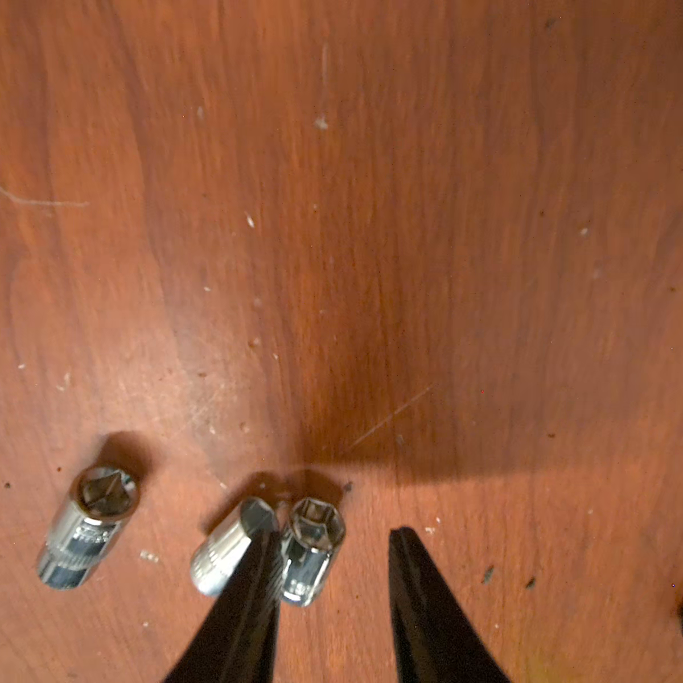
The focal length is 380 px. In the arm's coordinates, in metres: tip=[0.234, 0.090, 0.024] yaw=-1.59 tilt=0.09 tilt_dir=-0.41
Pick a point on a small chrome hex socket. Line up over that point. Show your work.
Small chrome hex socket: pixel (312, 550)
Where the gripper would land: (344, 528)
Offset right in the image ≈ -0.009 m
Offset up in the image ≈ 0.000 m
Image right, in the arm's axes = (cos(yaw), sin(yaw)) = (cos(-1.59), sin(-1.59)) = (-0.019, -1.000)
Image up, in the arm's axes = (-sin(yaw), cos(yaw)) = (1.000, -0.019)
Move = offset right · image right + offset up · image up = -0.009 · (-0.019, -1.000) + 0.000 · (1.000, -0.019) = (0.000, 0.009) m
Goal = tip + move = (0.234, 0.090) + (0.000, 0.009) = (0.234, 0.099) m
Distance to move = √(0.000² + 0.009²) = 0.009 m
Lined up to begin with (within 0.02 m)? 0.009 < 0.02, so yes
